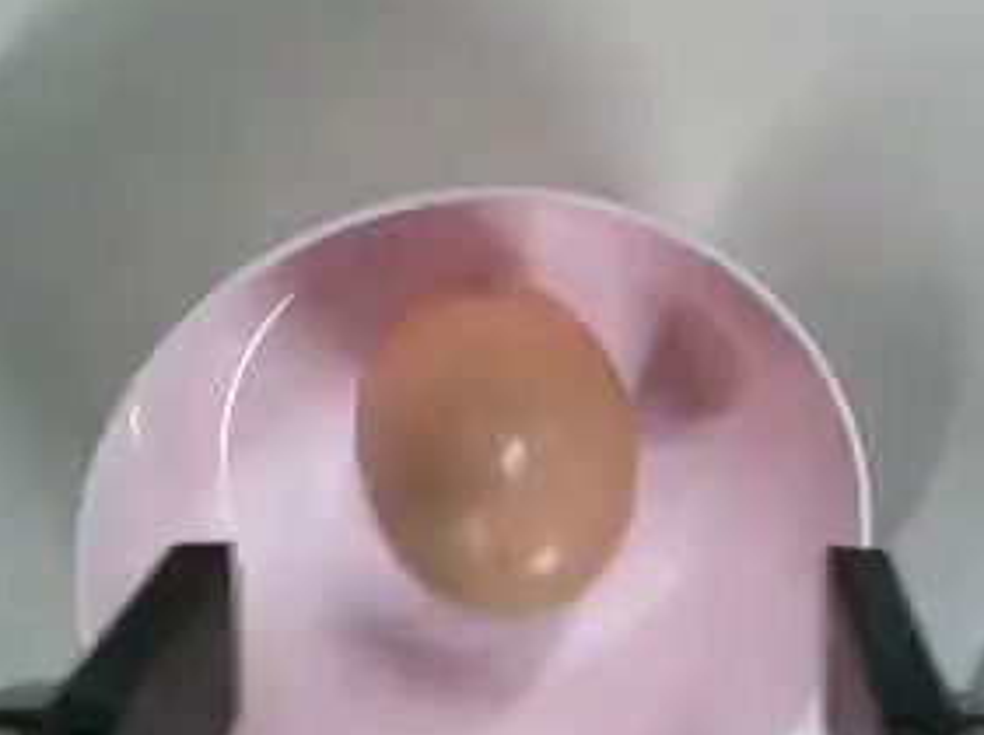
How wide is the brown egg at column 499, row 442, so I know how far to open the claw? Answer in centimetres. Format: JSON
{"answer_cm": 4.4}
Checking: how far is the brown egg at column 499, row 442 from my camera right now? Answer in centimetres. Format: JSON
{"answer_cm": 19.7}
